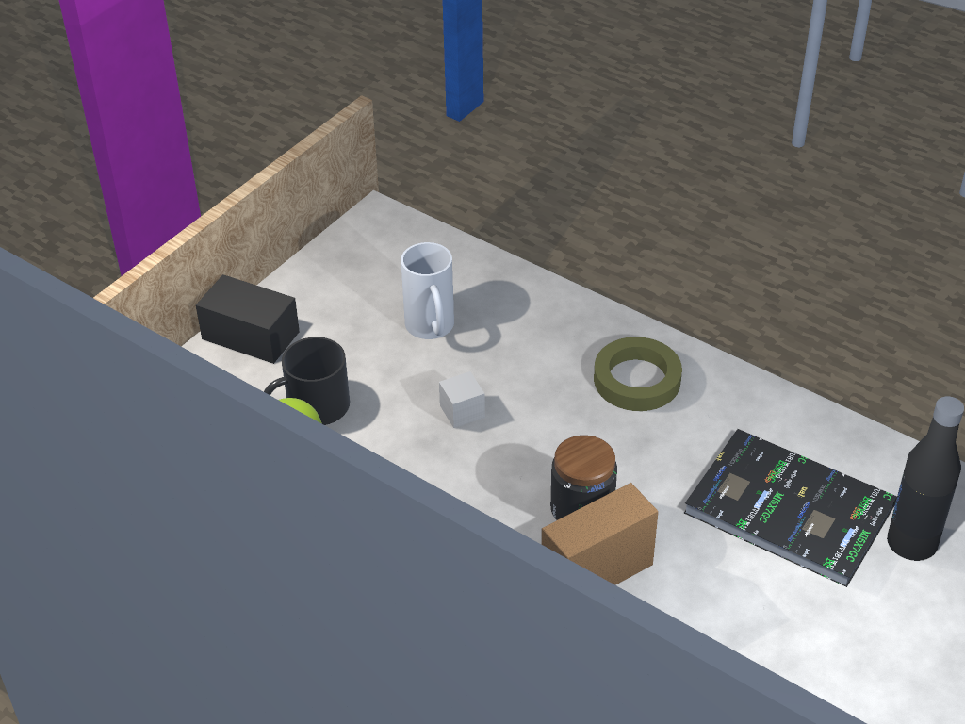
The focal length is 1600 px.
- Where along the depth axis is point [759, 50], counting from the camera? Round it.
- The camera is 3.8 m from point [759, 50].
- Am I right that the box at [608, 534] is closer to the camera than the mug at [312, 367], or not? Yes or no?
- yes
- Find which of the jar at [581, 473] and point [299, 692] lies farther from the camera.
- That's the jar at [581, 473].
